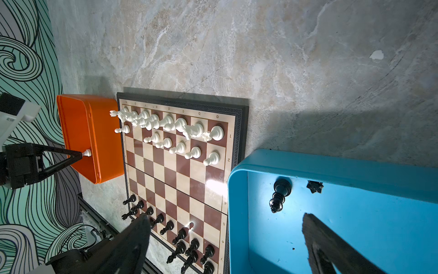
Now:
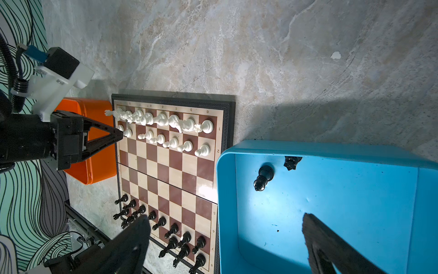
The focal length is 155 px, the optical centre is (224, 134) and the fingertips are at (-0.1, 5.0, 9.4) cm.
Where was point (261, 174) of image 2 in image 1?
[277, 191]
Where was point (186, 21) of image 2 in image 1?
[193, 12]
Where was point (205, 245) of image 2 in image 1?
[214, 254]
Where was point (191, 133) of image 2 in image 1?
[199, 139]
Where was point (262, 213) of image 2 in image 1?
[276, 229]
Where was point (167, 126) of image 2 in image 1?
[174, 131]
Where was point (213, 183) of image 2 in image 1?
[223, 195]
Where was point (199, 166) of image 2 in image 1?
[208, 174]
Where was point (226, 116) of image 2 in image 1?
[239, 122]
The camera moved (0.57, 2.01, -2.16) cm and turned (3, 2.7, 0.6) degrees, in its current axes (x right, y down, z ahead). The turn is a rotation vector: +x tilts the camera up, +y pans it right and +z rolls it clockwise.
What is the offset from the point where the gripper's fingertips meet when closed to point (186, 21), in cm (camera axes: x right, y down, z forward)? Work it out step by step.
Same point in image 1: (193, 12)
Lens distortion: small
Corrected for the turn = (193, 12) rotated by (-3, -2.7, -0.6) degrees = (185, 24)
Parallax in y = 24 − 21 = 3 px, too small to triangulate
Depth ≈ 23.9 cm
Right of the camera ≈ -6.1 cm
Down from the camera ≈ -16.5 cm
From the fingertips = (right, down, depth) − fingertips = (-6.1, -16.5, 23.9) − (-0.1, 5.0, 9.4) = (-6.0, -21.5, 14.5) cm
Would closing now pinch that exact spot? no
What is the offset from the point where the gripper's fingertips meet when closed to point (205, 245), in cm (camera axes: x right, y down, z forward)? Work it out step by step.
Same point in image 1: (214, 254)
Lens distortion: small
Corrected for the turn = (214, 254) rotated by (-3, -2.7, -0.6) degrees = (207, 268)
Parallax in y = 268 − 245 = 23 px
Pixels from centre = 268 − 134 = 134 px
Depth = (focal length × move down − pixels from centre × move ahead) / parallax = (155 × 2.01 − 134 × (-2.16)) / 23 = (311.55 − (-289.44)) / 23 = 600.99 / 23 = 26.1 cm
Right of the camera ≈ -3.4 cm
Down from the camera ≈ 17.5 cm
From the fingertips = (right, down, depth) − fingertips = (-3.4, 17.5, 26.1) − (-0.1, 5.0, 9.4) = (-3.3, 12.5, 16.7) cm
Would closing now pinch that exact spot? no
